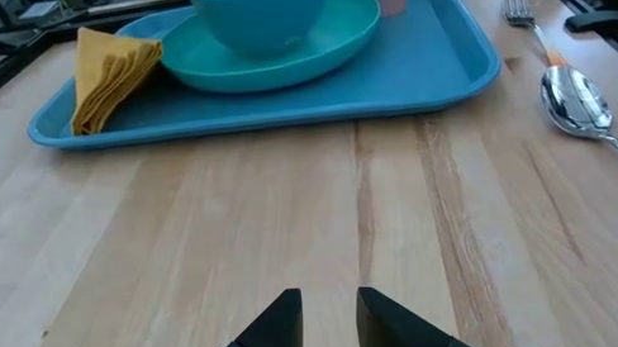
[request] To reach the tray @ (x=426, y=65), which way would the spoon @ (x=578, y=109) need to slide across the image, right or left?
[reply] left
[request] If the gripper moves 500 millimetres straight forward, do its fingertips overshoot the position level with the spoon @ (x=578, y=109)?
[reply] yes
